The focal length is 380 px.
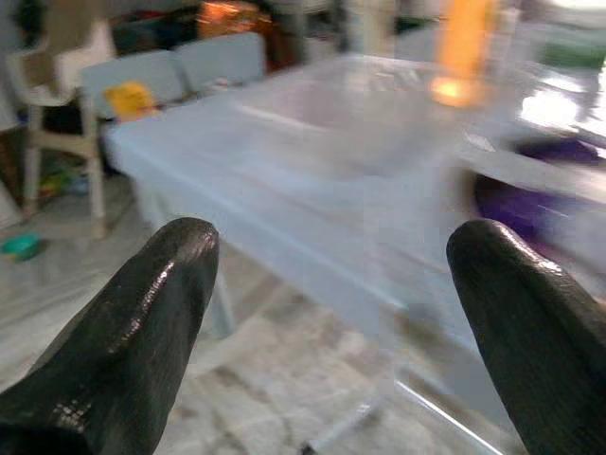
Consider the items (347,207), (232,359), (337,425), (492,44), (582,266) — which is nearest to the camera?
(582,266)

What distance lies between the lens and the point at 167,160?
0.35 m

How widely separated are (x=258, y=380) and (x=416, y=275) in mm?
885

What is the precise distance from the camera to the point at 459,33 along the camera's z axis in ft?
1.20

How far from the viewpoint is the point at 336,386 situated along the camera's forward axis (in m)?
0.97

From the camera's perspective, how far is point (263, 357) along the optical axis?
41.08 inches

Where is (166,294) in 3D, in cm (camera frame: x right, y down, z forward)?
(-2.5, 1.3, 7.1)

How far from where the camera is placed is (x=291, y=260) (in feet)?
0.81

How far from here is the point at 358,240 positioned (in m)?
0.24

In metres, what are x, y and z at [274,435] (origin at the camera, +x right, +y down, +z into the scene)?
(-0.065, 0.484, 0.887)

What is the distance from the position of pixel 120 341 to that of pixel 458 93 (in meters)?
0.39

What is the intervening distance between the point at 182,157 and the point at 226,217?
100 millimetres

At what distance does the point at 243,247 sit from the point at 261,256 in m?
0.02

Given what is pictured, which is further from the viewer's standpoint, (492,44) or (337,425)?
(337,425)

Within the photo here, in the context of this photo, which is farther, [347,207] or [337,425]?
[337,425]

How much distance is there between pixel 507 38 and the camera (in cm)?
34.4

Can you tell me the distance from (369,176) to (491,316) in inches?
8.76

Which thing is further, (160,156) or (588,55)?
(160,156)

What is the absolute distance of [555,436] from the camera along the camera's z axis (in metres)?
0.07

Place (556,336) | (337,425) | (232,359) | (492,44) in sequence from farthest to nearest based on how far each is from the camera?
(232,359)
(337,425)
(492,44)
(556,336)

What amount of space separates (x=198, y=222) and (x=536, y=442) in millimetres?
84

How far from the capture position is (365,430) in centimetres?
88.0

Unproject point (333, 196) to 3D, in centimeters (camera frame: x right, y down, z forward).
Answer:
(2.3, -2.1, 28.0)
